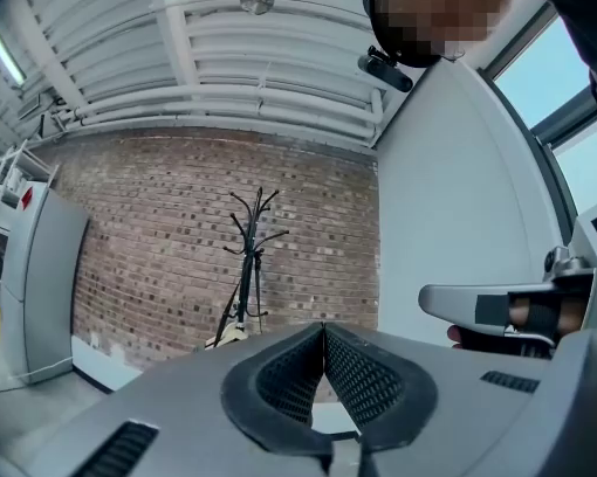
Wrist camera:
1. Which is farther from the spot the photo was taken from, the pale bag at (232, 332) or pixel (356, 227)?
pixel (356, 227)
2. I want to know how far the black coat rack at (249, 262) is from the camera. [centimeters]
90.4
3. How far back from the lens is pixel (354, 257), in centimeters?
128.2
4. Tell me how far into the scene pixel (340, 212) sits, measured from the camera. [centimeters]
136.7
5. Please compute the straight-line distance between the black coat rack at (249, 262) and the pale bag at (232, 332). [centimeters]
36.0
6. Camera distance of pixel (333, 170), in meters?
1.467
